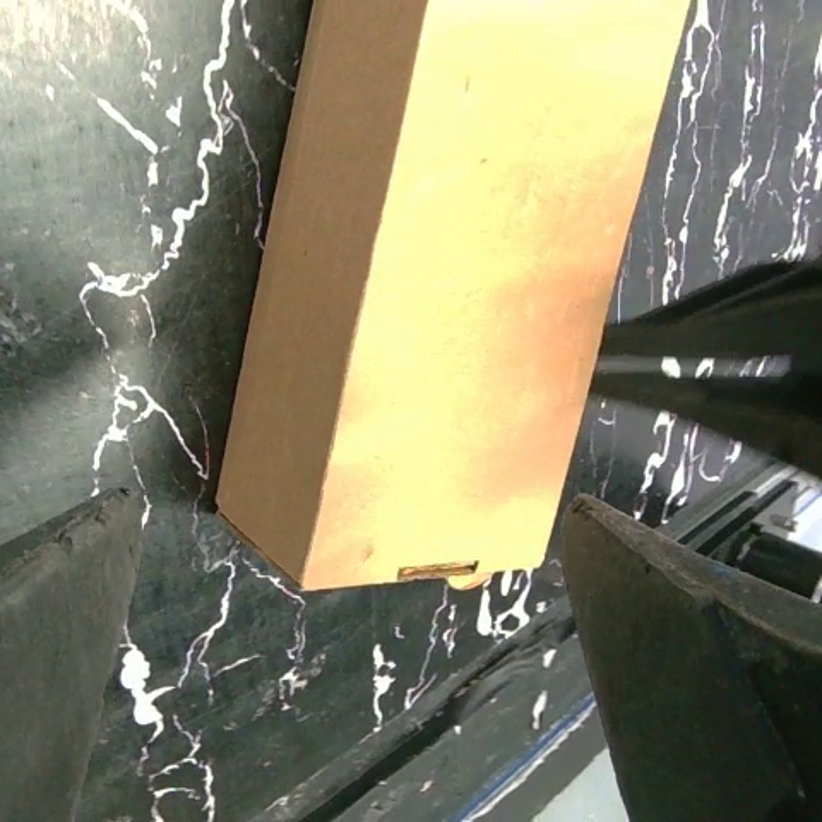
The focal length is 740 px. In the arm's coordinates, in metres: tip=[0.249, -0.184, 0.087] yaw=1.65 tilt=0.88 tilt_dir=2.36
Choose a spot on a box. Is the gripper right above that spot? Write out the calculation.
Box: at (476, 103)
Spot straight below the gripper: (169, 415)
Gap right in the picture ≈ 0.054 m
Gap up in the picture ≈ 0.078 m
Picture right, in the arm's axes = (cos(yaw), sin(yaw)) = (cos(1.65), sin(1.65)) = (-0.079, 0.997)
Picture up, in the arm's axes = (-sin(yaw), cos(yaw)) = (-0.997, -0.079)
Move = gap right * picture right + gap up * picture up = 0.054 * (-0.079, 0.997) + 0.078 * (-0.997, -0.079) = (-0.082, 0.048) m
New position = tip + move = (0.249, -0.184) + (-0.082, 0.048) = (0.167, -0.136) m
Length of the move = sqrt((-0.082)^2 + 0.048^2) = 0.095 m
Lined up (within 0.02 m)? 0.095 >= 0.02, so no
